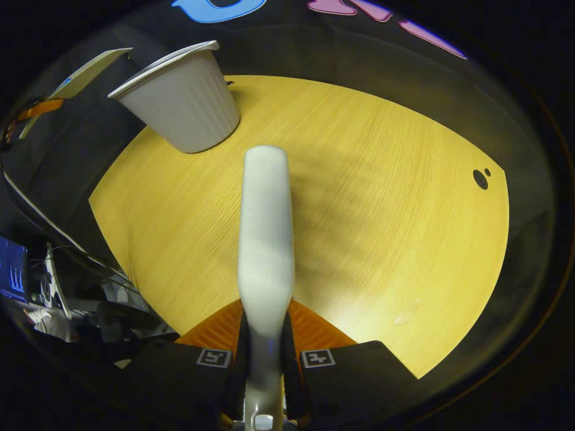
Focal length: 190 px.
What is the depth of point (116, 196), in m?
0.383
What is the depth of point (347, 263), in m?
0.225
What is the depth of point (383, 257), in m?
0.214
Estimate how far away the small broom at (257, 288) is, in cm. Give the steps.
True size: about 3.0 cm
Edges: (238, 288), (293, 288)
Size in pixels = 293 - 238 = 55 px
Depth = focal length * true size / size in pixels = 190 * 3.0 / 55 = 10.4 cm
